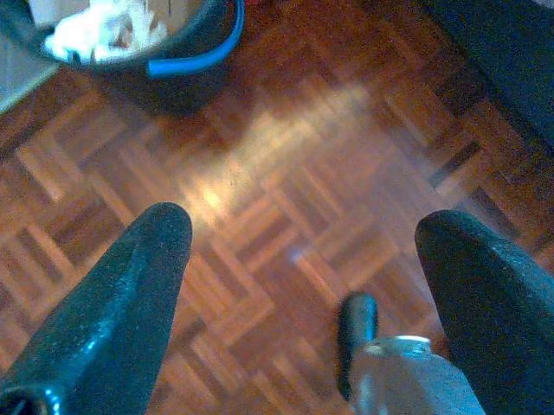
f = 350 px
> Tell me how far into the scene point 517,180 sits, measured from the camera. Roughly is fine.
66 cm
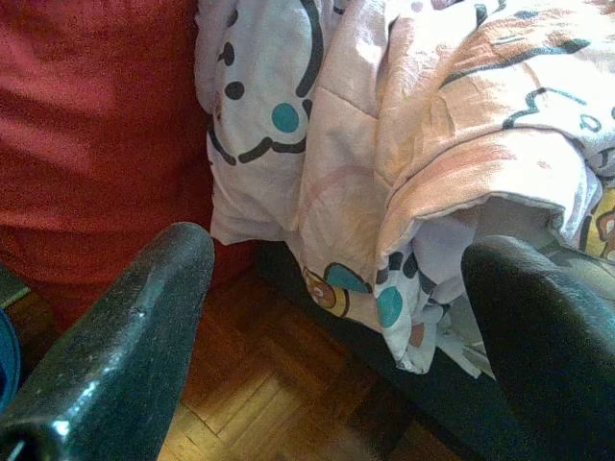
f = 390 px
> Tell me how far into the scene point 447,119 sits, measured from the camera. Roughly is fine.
23 cm
